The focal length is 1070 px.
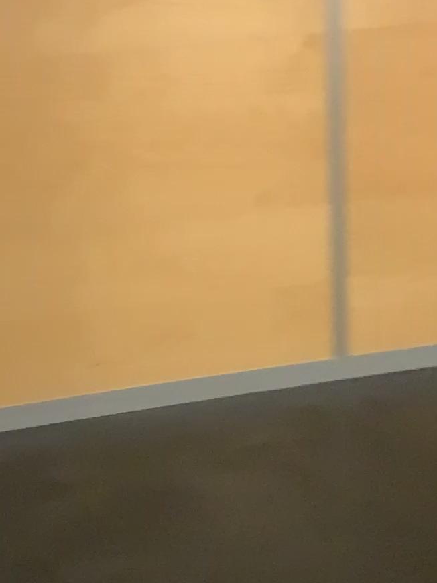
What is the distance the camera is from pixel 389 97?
3069 millimetres

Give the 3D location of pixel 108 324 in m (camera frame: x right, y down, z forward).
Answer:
(-0.32, 0.09, 3.11)

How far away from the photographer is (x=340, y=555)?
2.49 meters

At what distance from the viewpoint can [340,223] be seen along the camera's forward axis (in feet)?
10.4

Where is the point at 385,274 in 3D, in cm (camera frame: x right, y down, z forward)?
(51, -5, 327)

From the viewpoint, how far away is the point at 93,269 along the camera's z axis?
9.99 feet

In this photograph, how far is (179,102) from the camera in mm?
2925

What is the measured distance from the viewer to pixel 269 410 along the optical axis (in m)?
3.17

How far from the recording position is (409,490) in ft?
8.97

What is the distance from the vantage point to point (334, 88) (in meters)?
3.01

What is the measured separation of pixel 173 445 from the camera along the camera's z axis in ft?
9.92
